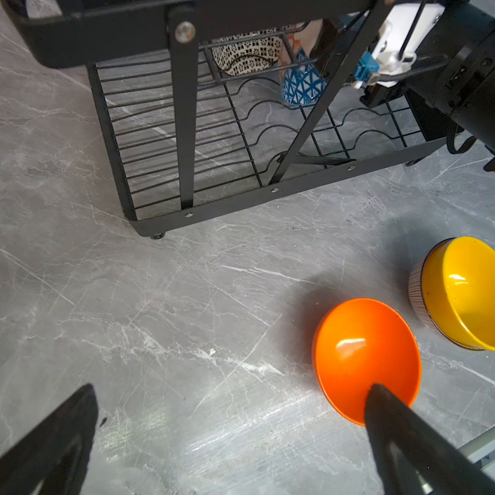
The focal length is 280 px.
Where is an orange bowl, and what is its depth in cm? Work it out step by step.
Location: (365, 349)
Opposite edges: (317, 379), (414, 338)
Span in the image = √((414 - 317)² + (379 - 338)²) = 105 px
Physical span ≈ 10.9 cm
Distance = focal length × physical span / span in the image = 280 × 10.9 / 105 = 29.1 cm
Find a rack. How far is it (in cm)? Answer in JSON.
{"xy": [211, 148], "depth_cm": 36.0}
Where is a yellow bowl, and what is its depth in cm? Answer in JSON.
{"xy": [470, 287], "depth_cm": 32.7}
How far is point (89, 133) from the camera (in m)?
0.342
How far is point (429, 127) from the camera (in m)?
0.380
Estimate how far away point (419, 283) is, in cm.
30.0
